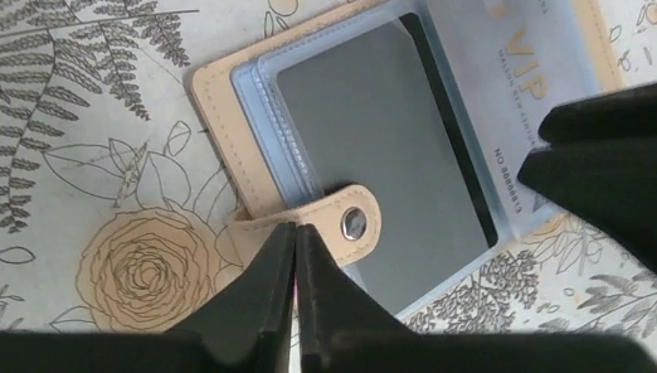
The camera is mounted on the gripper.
[request] Which of the surface at (x=645, y=76) and the surface at (x=486, y=90) is at the front, depth-wise?
[reply] The nearer one is the surface at (x=486, y=90).
[request] Tell me the distance from the viewpoint to the surface at (x=374, y=274). No need to be exact.
[reply] Roughly 0.18 meters.
[request] Using depth, how far is the surface at (x=137, y=37) from the surface at (x=387, y=352)? No need to be exact.
[reply] Straight line: 0.14 meters.
[request] Depth estimate for the surface at (x=149, y=77), please. No need to be exact.
[reply] 0.15 meters from the camera.
[request] How far is the surface at (x=645, y=76) away from the surface at (x=374, y=274)? No need to be exact.
[reply] The distance is about 0.16 meters.
